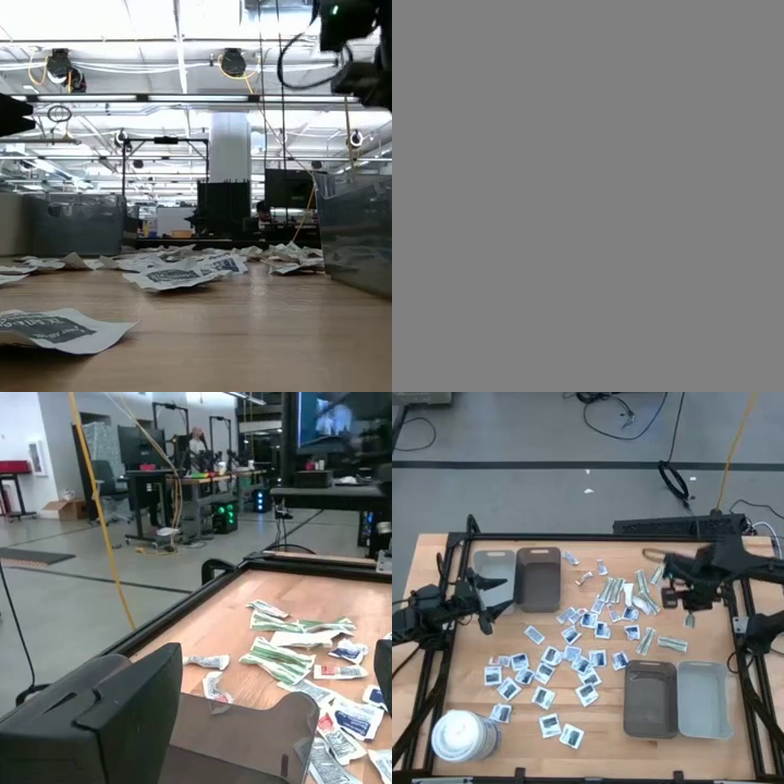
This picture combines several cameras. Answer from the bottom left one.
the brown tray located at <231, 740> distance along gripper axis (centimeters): 15.3
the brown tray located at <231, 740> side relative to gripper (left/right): left
